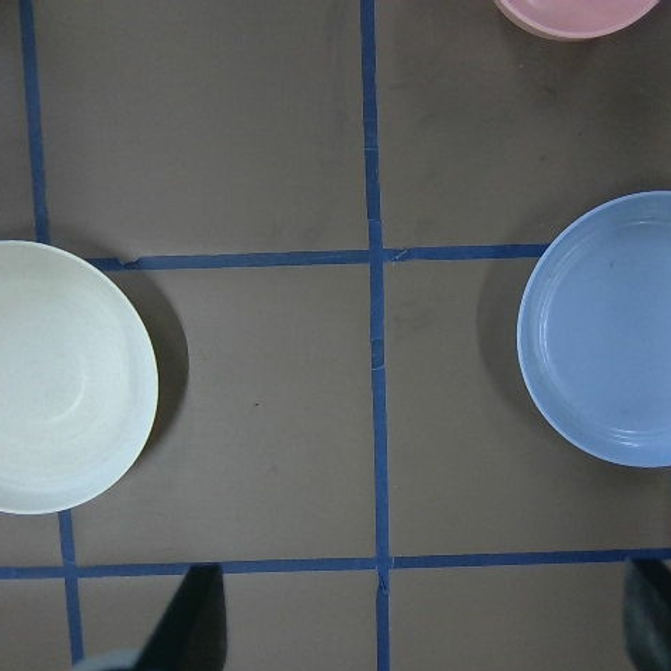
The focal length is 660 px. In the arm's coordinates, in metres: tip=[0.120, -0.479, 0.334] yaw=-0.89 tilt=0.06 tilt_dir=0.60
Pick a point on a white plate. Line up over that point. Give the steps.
White plate: at (31, 373)
Spot straight below the gripper: (387, 390)
Offset right in the image: about -0.269 m
Offset up in the image: about 0.019 m
Image right, in the arm's axes = (cos(yaw), sin(yaw)) = (cos(-0.89), sin(-0.89)) = (0.629, -0.777)
Image up, in the arm's axes = (-sin(yaw), cos(yaw)) = (0.777, 0.629)
Move = offset right * image right + offset up * image up = -0.269 * (0.629, -0.777) + 0.019 * (0.777, 0.629) = (-0.154, 0.221) m
Target = tip + move = (0.120, -0.479) + (-0.154, 0.221) = (-0.034, -0.258) m
Distance to move = sqrt((-0.154)^2 + 0.221^2) = 0.269 m
Already lined up (within 0.02 m)? 0.269 >= 0.02, so no
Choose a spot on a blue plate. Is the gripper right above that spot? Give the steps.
Blue plate: at (653, 327)
Spot straight below the gripper: (387, 390)
Offset right in the image: about 0.200 m
Offset up in the image: about 0.044 m
Image right, in the arm's axes = (cos(yaw), sin(yaw)) = (cos(-0.89), sin(-0.89)) = (0.629, -0.777)
Image up, in the arm's axes = (-sin(yaw), cos(yaw)) = (0.777, 0.629)
Move = offset right * image right + offset up * image up = 0.200 * (0.629, -0.777) + 0.044 * (0.777, 0.629) = (0.160, -0.128) m
Target = tip + move = (0.120, -0.479) + (0.160, -0.128) = (0.280, -0.607) m
Distance to move = sqrt(0.160^2 + (-0.128)^2) = 0.205 m
Lined up (within 0.02 m)? 0.205 >= 0.02, so no
